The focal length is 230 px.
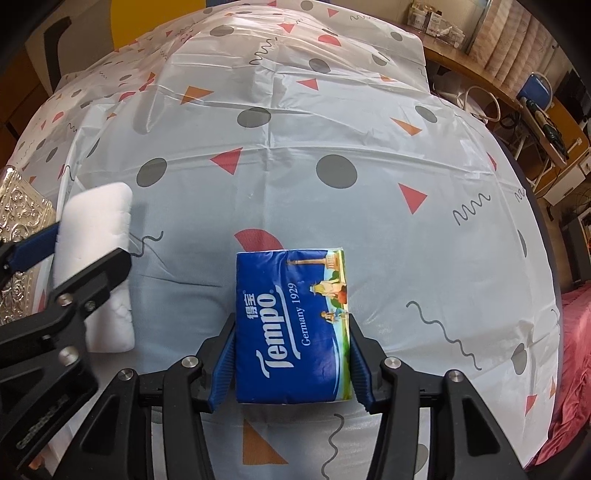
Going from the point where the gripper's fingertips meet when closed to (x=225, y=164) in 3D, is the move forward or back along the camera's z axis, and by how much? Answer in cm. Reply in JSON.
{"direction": "forward", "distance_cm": 2.5}

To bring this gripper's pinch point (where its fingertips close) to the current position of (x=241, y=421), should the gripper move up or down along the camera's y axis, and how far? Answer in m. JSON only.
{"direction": "down", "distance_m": 0.054}

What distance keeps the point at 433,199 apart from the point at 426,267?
6.2 centimetres

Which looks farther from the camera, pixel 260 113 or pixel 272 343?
pixel 260 113

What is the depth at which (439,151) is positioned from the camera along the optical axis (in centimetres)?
17.4

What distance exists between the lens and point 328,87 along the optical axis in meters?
0.20

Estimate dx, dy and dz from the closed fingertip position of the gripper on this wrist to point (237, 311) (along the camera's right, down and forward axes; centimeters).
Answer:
(-2.4, -1.3, -3.4)

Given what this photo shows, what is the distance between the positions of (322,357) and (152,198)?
0.16m

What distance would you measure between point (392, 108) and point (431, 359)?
245 mm

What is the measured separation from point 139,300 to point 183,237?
0.05 meters

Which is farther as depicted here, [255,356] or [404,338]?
[404,338]

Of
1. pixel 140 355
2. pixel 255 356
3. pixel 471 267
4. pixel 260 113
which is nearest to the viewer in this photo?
pixel 255 356

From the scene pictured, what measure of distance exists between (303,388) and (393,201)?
13.7 centimetres

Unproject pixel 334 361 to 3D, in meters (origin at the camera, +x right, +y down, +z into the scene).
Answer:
(0.018, 0.043, 0.086)

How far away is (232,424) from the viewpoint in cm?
9.9

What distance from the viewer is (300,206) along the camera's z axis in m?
0.14

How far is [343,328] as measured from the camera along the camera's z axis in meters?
0.09

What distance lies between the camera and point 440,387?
0.201 feet

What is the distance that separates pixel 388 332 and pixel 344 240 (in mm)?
63

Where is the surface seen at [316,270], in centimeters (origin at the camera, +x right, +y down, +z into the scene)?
(1.1, 0.5, 9.9)

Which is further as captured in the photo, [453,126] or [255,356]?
[453,126]

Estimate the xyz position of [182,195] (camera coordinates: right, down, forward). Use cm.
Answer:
(-7.7, -4.5, 14.7)

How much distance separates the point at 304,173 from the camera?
15.5 centimetres

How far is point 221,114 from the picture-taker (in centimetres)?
17.4

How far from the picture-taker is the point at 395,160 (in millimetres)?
164

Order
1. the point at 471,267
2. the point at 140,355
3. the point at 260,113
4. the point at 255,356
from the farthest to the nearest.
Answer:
the point at 260,113, the point at 471,267, the point at 140,355, the point at 255,356

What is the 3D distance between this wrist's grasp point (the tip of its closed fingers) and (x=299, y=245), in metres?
0.04
